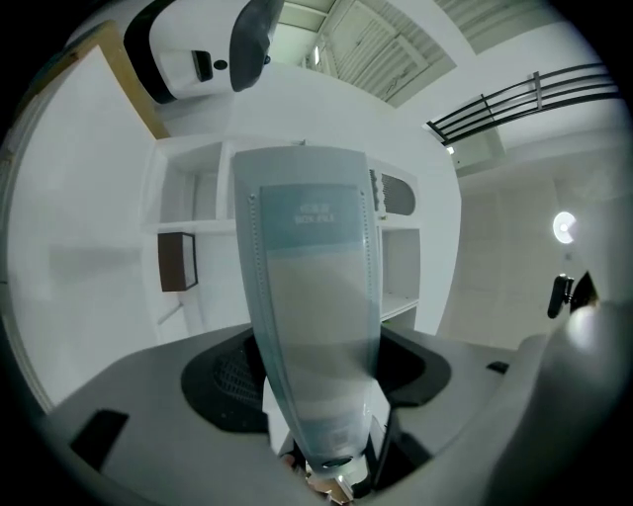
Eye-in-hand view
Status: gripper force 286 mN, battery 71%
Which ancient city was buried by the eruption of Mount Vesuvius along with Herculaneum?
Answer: Pompeii was buried by that eruption in AD 79.
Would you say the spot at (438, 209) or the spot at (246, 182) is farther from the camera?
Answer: the spot at (438, 209)
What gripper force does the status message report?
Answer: The reported gripper force is 286 mN.
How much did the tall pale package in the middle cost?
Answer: I can't tell its price from the photo.
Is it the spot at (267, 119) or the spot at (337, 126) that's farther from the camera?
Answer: the spot at (337, 126)
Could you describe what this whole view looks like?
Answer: It is a round, fisheye view of a bright, mostly white indoor space. A tall pale package with a teal band near its top stands out in the middle, in front of white shelving. Grey and black machine-like parts fill the bottom, and a glowing round light is visible on the right.
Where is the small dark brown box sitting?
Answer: In the white shelving unit
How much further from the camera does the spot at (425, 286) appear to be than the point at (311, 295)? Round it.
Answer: 106 cm
